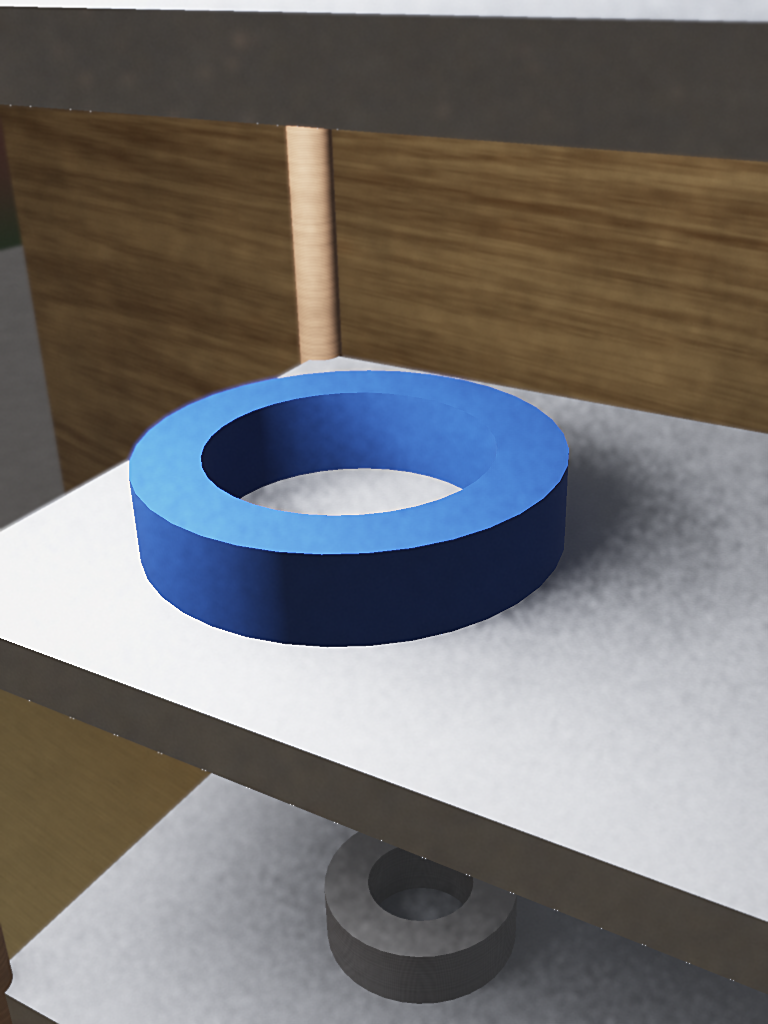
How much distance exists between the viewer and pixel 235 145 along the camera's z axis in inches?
41.75

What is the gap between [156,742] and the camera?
25.9 cm

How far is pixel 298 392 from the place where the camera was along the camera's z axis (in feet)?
1.114

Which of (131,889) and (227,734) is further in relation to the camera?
(131,889)

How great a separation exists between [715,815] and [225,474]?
0.165 metres

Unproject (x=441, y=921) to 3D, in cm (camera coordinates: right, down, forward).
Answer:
(1.7, 11.9, 34.5)

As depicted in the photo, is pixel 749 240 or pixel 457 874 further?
pixel 749 240

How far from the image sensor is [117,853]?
0.804m

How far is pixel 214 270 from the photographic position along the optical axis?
114.3 cm

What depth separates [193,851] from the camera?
400 millimetres

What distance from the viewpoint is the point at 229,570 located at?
0.264 metres

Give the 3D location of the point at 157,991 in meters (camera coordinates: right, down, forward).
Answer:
(-0.067, 0.141, 0.349)

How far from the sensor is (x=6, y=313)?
4238 millimetres

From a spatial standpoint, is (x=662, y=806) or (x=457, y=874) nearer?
(x=662, y=806)

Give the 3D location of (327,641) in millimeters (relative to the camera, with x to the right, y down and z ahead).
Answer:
(-13, 29, 265)

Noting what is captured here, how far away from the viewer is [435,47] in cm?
16.0

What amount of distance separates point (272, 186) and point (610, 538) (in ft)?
2.666

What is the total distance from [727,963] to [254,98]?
0.160 meters

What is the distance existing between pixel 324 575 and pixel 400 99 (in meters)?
0.117

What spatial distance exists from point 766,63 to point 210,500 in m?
0.172

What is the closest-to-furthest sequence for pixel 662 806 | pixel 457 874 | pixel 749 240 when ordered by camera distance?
1. pixel 662 806
2. pixel 457 874
3. pixel 749 240

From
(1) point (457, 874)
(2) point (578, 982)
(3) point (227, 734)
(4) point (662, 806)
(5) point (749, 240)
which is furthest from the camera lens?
(5) point (749, 240)
